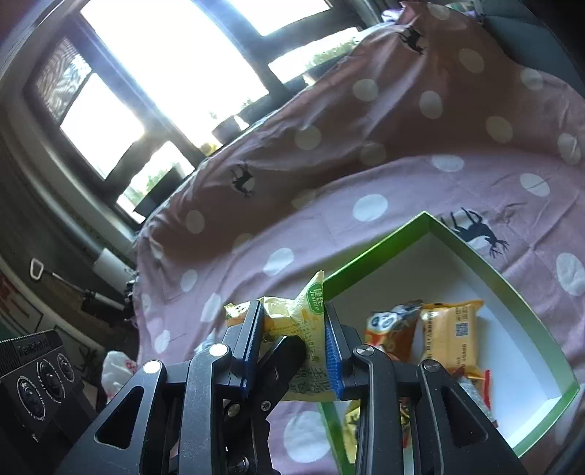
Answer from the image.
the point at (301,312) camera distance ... 0.103 meters.
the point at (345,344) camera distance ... 0.082 meters.
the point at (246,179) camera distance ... 0.563 meters.
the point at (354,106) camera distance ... 0.450 meters.
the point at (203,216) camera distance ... 0.619 meters.
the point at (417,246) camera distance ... 0.257 meters.
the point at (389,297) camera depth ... 0.267 meters.
